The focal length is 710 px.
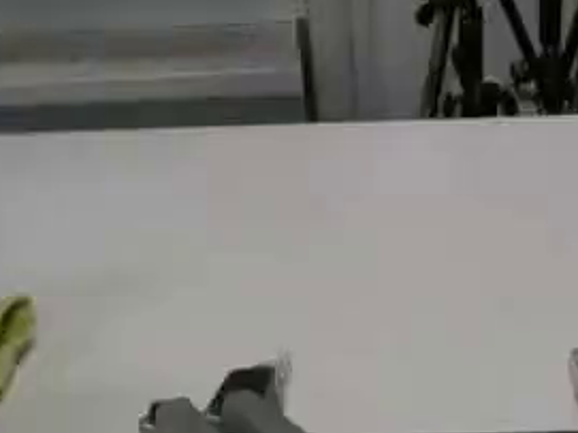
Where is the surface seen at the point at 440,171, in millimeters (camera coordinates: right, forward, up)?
(125, 572, 37)

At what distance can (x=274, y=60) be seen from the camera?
3.937ft

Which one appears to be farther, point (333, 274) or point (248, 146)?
point (248, 146)

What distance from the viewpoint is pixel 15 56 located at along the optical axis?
4.758ft

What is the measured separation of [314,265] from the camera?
0.458 m

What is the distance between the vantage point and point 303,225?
20.14 inches

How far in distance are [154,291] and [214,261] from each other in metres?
0.045

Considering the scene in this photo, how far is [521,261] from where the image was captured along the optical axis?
426mm

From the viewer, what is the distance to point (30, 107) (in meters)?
1.644

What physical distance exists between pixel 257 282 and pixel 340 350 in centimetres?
9.3

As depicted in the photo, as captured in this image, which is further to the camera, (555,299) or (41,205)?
(41,205)

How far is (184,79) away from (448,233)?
2.650 feet

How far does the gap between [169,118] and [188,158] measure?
0.902m

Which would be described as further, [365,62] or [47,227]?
[365,62]

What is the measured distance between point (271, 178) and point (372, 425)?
312mm

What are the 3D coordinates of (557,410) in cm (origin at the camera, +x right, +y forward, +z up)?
(12.2, 30.5, -8.9)

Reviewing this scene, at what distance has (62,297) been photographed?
46.4 cm

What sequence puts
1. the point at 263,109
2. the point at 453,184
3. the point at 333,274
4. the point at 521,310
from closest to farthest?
the point at 521,310
the point at 333,274
the point at 453,184
the point at 263,109

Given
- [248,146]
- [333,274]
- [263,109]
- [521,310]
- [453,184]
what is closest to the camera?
[521,310]

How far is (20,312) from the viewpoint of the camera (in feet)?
1.442

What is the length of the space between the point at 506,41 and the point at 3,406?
133.8 cm

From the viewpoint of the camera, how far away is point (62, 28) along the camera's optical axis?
1.617m

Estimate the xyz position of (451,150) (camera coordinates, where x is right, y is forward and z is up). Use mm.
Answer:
(143, 609, 58)
